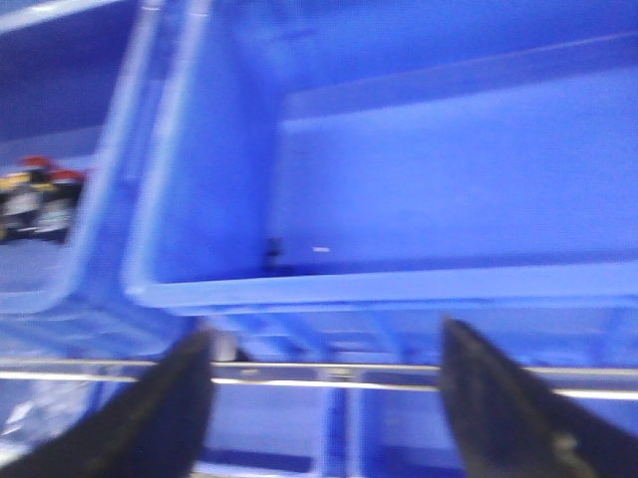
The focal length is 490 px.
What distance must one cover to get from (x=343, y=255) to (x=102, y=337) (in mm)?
217

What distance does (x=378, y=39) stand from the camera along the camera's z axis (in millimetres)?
488

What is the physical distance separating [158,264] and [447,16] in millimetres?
344

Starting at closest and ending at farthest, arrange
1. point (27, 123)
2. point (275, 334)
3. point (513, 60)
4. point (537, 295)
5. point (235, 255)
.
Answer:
point (537, 295) → point (275, 334) → point (235, 255) → point (513, 60) → point (27, 123)

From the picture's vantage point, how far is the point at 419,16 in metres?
0.461

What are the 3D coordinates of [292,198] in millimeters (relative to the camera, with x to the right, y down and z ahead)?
(-24, -29, 494)

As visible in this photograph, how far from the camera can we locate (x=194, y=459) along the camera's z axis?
102 mm

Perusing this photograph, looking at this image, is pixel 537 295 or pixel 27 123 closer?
pixel 537 295

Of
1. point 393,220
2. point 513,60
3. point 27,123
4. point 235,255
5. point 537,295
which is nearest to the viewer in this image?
point 537,295

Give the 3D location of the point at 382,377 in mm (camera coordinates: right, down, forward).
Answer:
(50, 113, 369)

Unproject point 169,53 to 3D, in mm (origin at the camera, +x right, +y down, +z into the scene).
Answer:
(-133, -159, 450)

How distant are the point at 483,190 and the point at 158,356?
0.325 meters

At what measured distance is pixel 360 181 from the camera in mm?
480

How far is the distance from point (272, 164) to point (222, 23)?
0.460 ft

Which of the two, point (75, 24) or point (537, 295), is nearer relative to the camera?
point (537, 295)

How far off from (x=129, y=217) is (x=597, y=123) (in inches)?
15.60

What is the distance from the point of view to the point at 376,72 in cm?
52.6

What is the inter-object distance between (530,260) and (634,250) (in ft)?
0.237

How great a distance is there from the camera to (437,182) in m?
0.452

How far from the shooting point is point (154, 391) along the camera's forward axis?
85 mm

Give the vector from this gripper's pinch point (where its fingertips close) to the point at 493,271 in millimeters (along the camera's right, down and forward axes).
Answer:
(82, -11, 118)

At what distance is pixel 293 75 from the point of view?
539mm

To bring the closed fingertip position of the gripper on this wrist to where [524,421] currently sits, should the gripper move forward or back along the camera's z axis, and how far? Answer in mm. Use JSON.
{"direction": "back", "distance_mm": 43}

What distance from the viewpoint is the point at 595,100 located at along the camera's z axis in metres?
0.439

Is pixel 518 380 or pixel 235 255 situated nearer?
pixel 518 380

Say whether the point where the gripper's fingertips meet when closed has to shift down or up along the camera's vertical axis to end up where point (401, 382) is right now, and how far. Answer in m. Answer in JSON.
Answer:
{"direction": "down", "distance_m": 0.083}

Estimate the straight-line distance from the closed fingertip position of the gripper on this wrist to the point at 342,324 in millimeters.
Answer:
193
